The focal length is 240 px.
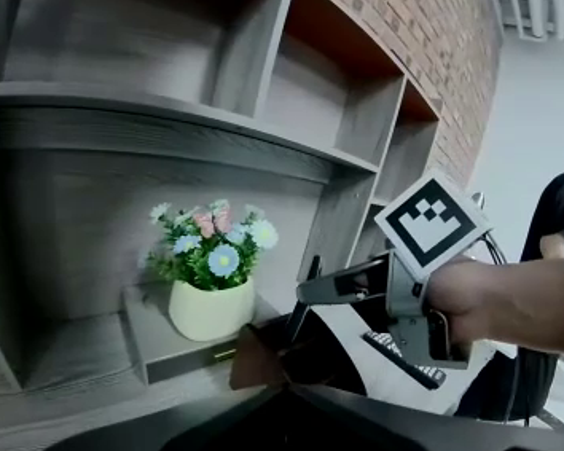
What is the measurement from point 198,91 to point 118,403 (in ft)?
1.485

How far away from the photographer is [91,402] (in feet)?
0.651

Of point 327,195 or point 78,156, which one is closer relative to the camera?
point 78,156

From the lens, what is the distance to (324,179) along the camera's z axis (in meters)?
0.567

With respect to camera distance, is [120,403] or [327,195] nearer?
[120,403]

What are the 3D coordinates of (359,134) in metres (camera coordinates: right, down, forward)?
(0.169, -0.205, 0.520)

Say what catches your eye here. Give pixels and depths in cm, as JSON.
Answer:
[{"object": "container", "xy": [255, 356], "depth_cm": 23.9}]

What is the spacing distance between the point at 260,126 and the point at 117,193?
0.757ft

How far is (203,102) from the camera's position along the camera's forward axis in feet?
1.192

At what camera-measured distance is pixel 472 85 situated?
3.517 ft

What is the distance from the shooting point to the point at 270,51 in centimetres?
26.3

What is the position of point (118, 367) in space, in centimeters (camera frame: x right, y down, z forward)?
(-23.4, 19.1, 26.2)

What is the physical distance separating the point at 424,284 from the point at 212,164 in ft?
1.196

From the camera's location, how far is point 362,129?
0.514m

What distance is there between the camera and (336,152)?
390mm

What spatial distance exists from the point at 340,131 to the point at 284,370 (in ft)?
1.722

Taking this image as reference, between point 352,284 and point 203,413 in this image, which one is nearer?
point 203,413

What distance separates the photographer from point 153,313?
1.069ft
